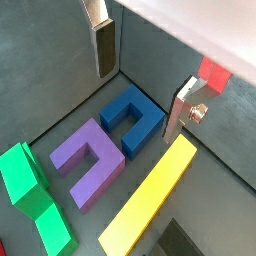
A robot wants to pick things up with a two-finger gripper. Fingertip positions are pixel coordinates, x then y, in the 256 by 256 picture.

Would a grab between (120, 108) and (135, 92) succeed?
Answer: No

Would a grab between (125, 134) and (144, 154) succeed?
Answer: Yes

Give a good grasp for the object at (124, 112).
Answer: [[128, 127], [150, 152]]

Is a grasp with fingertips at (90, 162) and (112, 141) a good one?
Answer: Yes

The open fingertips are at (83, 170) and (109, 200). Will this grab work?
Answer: Yes

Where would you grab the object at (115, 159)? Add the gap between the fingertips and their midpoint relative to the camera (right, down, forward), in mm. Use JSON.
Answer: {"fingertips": [[84, 166], [117, 137]], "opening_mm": 81, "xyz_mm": [-47, 33, 316]}

